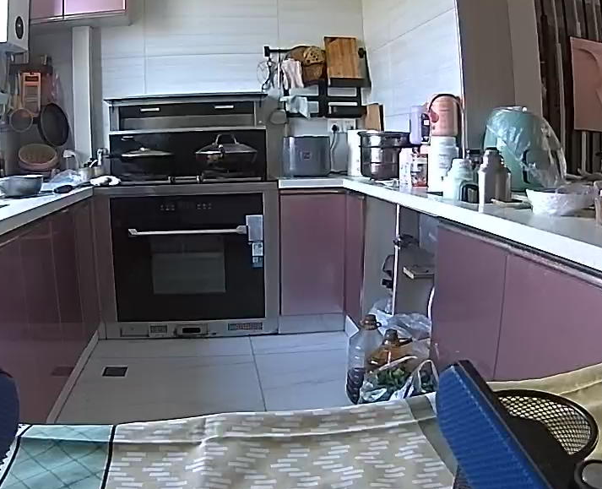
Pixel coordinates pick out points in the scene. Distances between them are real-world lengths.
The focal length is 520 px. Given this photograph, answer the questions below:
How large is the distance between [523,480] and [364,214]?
2314mm

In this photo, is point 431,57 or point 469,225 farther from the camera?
point 431,57

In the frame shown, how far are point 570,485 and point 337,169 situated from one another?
284.9cm

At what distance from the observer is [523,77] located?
325.6 cm

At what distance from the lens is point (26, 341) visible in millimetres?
1425

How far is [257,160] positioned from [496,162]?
4.911ft

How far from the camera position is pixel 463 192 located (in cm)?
157.5

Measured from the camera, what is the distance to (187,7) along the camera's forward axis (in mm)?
2790

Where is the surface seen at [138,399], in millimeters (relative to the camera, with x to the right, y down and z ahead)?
(-630, 623, 1939)

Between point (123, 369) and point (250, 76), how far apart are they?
1789 mm

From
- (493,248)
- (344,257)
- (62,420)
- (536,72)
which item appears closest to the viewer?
(493,248)

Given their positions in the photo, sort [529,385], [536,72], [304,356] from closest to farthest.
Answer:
[529,385]
[304,356]
[536,72]

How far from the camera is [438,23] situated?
2.026 meters

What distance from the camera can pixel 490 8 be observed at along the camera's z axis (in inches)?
73.70

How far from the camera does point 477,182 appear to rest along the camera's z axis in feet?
5.117

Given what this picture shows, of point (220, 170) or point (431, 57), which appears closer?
point (431, 57)

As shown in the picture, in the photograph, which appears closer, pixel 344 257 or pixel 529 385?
pixel 529 385

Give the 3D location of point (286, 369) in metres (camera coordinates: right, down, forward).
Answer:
(-0.056, 0.554, 2.269)

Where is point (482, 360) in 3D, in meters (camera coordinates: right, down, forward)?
(0.481, 0.301, 1.285)

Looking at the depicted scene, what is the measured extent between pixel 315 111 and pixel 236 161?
0.654 metres

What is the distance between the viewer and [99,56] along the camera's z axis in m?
2.748

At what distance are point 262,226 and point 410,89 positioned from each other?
3.269 feet

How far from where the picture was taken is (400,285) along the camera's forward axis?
77.63 inches
